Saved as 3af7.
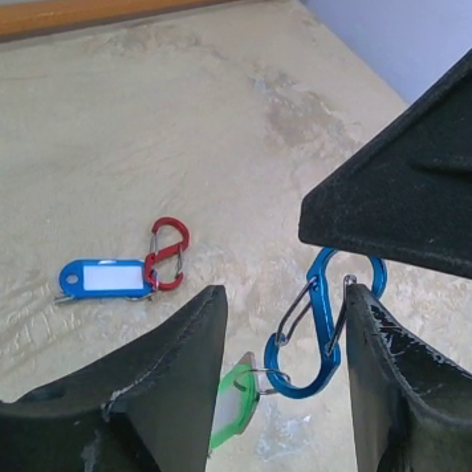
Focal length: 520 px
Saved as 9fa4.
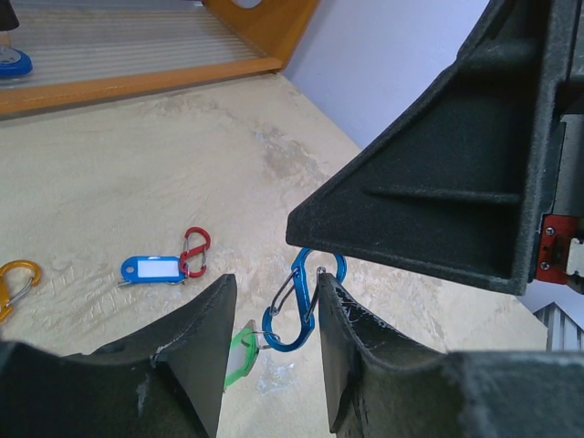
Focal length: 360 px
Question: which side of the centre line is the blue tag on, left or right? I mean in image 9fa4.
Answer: left

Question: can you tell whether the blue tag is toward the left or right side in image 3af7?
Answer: left

